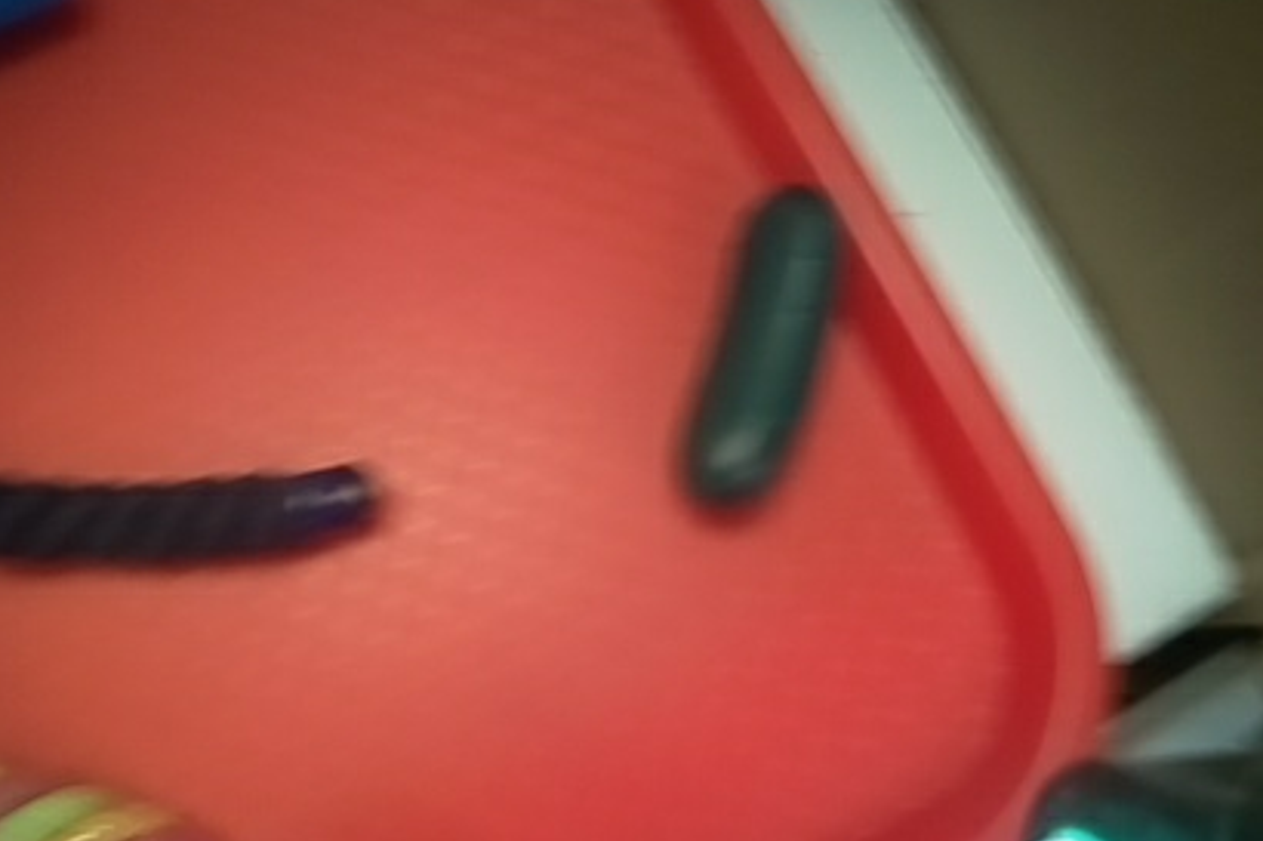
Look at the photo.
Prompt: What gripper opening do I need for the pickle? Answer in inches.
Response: 0.8 inches.

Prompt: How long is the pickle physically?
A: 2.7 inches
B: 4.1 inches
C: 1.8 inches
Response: A

